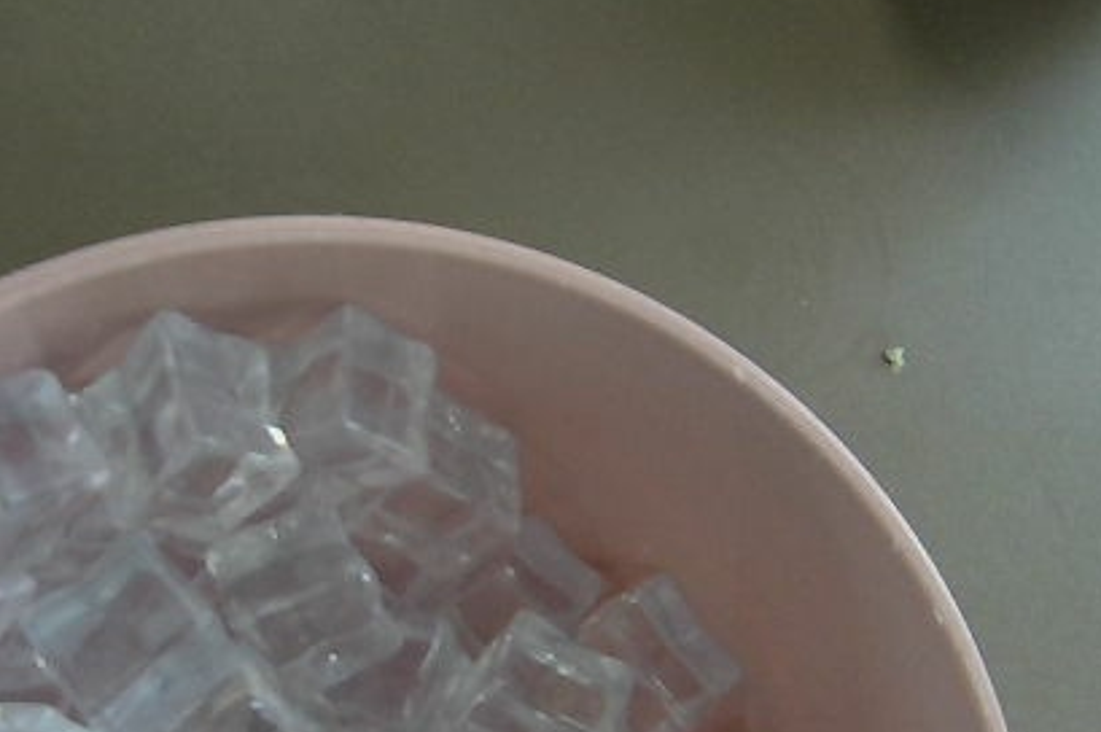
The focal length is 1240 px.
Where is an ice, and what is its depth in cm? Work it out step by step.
Location: (650, 631)
Opposite edges: (611, 600), (702, 716)
Apparent size = sqrt((702 - 611)^2 + (716 - 600)^2) = 147 px
Physical size: about 2.7 cm
Distance from the camera = focal length * physical size / apparent size = 1240 * 2.7 / 147 = 22.8 cm
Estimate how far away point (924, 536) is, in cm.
29.4
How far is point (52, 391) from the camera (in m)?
0.171
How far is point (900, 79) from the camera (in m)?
0.297
